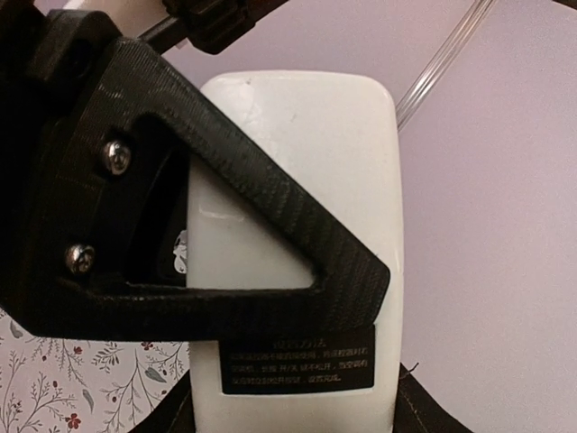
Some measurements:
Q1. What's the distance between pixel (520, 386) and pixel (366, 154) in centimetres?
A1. 58.2

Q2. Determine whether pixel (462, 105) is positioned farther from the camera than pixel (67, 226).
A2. yes

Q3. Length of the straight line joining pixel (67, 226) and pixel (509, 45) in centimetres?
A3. 79.4

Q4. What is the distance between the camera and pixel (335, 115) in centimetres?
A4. 7.1

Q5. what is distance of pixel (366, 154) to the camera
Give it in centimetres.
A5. 7.0

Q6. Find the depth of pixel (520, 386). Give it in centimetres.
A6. 37.3

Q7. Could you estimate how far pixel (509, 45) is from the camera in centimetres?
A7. 49.4

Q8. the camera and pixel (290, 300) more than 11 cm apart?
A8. no

